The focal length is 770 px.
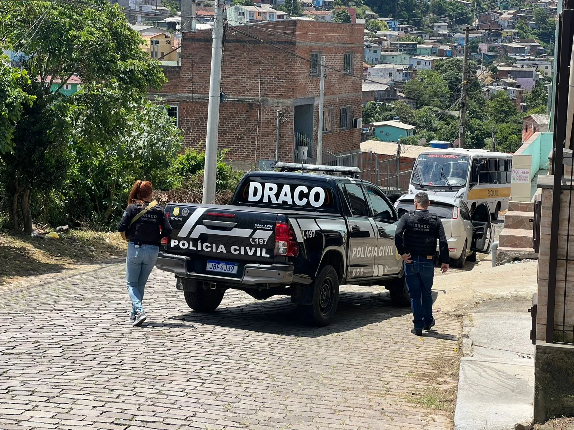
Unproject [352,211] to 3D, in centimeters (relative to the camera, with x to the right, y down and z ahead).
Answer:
(91, -4, 1070)

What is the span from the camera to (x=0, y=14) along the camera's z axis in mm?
16969

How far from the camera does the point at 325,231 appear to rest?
31.7 feet

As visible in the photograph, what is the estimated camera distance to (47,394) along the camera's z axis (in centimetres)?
647

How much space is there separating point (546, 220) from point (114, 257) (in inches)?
535

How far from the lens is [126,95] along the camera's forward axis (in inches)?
692

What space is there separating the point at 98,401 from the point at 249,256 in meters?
3.25

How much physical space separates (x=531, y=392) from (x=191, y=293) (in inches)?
189

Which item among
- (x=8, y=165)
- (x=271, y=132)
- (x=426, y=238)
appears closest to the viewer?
(x=426, y=238)

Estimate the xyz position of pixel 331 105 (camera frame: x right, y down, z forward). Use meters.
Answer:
(2.44, -6.02, 41.88)

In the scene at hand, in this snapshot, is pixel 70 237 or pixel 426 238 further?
pixel 70 237

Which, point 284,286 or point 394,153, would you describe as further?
point 394,153

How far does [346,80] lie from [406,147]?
69.1 feet

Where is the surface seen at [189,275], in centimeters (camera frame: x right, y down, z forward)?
(-121, 75, 949)

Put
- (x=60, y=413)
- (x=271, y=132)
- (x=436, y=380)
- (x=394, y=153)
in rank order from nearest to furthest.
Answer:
(x=60, y=413) < (x=436, y=380) < (x=271, y=132) < (x=394, y=153)

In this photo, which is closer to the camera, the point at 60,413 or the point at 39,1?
the point at 60,413

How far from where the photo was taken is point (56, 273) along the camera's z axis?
50.3ft

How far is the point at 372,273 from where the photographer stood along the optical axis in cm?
1115

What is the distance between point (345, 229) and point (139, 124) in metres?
13.4

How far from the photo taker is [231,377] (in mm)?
7270

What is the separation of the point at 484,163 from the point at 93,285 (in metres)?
19.9

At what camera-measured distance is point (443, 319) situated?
11.1m

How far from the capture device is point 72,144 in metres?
20.2
